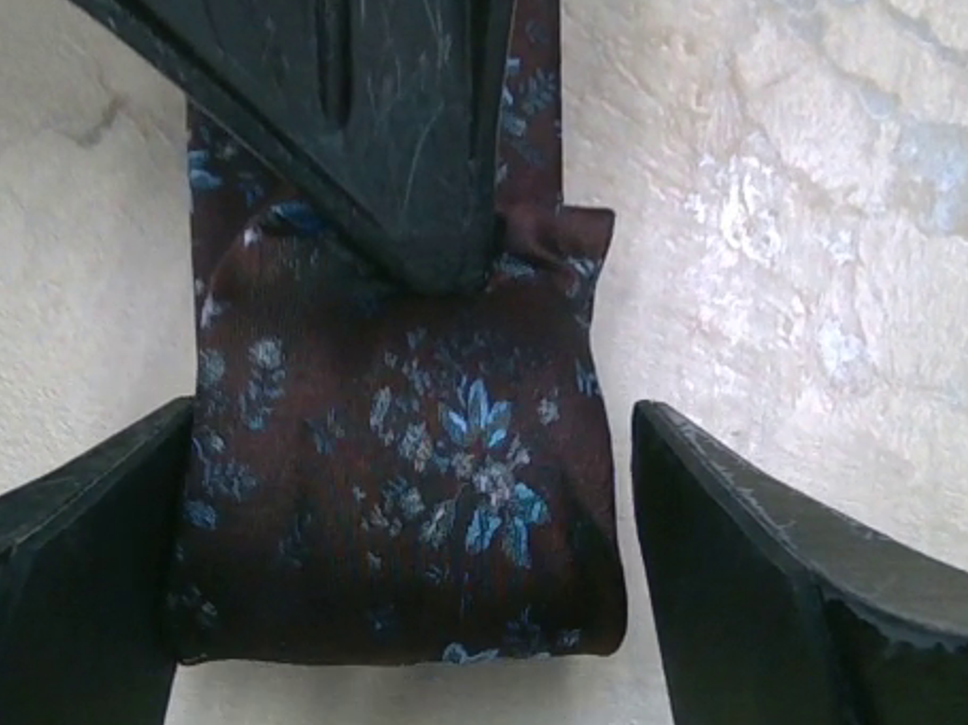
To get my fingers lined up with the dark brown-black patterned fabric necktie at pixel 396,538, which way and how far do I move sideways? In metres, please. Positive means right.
-0.002
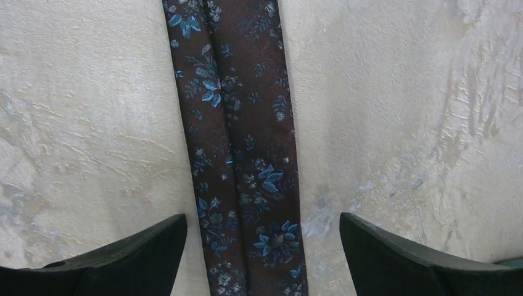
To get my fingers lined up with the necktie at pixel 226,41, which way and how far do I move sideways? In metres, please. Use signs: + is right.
-0.016
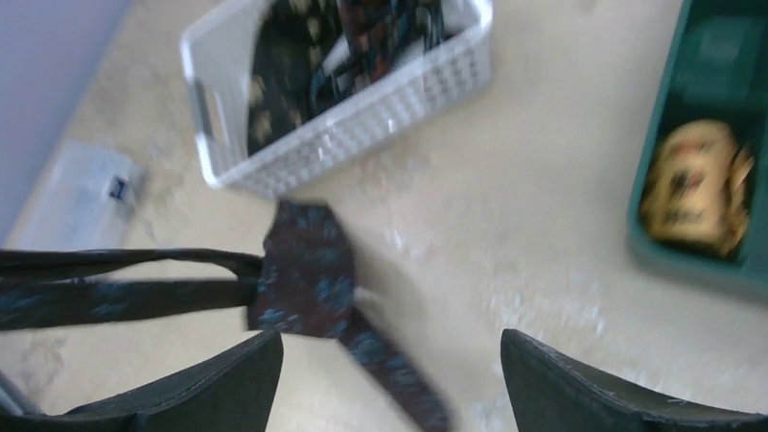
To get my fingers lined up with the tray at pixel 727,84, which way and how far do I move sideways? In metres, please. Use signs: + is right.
+0.264
